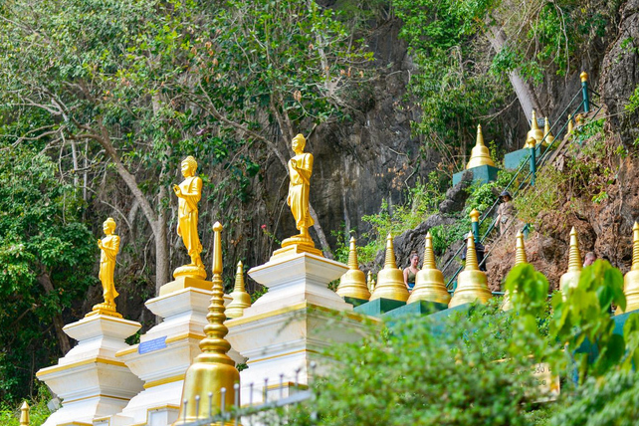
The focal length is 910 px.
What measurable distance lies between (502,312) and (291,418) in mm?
4088

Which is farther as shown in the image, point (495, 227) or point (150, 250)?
point (150, 250)

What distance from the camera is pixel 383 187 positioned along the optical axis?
72.6ft

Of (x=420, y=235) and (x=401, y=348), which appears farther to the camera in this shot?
(x=420, y=235)

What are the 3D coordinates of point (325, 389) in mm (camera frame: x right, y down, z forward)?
(32, 880, 4536)

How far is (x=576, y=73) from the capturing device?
19.8m

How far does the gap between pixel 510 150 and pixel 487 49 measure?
2.42 metres

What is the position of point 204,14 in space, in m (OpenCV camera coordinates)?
(-2.44, -4.22, 19.23)

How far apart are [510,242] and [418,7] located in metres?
9.52

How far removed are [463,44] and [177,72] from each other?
7.62m

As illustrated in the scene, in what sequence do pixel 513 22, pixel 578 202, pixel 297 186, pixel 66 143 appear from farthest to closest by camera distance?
pixel 66 143 → pixel 513 22 → pixel 578 202 → pixel 297 186

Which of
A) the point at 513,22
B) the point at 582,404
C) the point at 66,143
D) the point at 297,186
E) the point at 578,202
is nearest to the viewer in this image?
the point at 582,404

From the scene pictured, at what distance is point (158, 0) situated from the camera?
60.5 feet

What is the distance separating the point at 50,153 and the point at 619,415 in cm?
2106

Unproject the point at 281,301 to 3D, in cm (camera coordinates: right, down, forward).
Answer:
(-37, 86, 888)

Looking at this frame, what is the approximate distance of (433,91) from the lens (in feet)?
67.3

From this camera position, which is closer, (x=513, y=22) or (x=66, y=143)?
(x=513, y=22)

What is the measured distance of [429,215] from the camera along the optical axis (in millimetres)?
19883

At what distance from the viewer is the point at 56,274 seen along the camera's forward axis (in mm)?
20920

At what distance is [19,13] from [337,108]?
7719 millimetres

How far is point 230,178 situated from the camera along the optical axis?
20.0 meters

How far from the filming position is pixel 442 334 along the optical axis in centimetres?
477

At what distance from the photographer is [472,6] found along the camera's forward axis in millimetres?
15014
